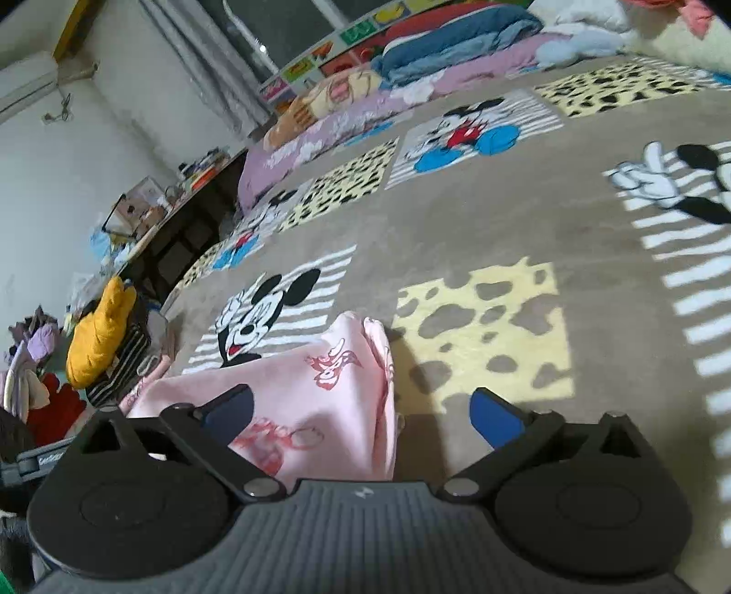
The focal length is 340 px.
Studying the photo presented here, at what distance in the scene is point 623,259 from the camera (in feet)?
0.622

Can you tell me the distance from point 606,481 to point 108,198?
91.21 inches

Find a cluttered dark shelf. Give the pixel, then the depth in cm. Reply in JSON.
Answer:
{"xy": [183, 229], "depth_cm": 201.7}

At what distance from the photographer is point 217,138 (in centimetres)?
172.2

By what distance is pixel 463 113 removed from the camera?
24.76 inches

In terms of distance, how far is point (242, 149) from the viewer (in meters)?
1.695

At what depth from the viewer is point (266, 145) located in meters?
1.338

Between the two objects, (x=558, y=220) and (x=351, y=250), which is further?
(x=351, y=250)

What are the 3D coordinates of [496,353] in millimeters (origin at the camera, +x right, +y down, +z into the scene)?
(88, 30, 210)

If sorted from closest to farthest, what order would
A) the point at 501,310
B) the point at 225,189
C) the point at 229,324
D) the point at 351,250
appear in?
the point at 501,310
the point at 351,250
the point at 229,324
the point at 225,189

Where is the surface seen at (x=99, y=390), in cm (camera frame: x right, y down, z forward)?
(-49.4, 15.6, 48.5)

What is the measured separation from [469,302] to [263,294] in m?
0.337

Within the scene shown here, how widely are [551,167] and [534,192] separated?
53mm

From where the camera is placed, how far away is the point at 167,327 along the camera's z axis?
0.636 m

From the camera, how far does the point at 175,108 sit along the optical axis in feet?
5.236

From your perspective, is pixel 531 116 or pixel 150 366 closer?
pixel 531 116

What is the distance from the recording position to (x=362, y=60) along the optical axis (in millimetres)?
1246

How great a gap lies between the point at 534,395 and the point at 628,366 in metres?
0.061

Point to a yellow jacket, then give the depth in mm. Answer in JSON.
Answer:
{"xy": [98, 334], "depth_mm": 445}
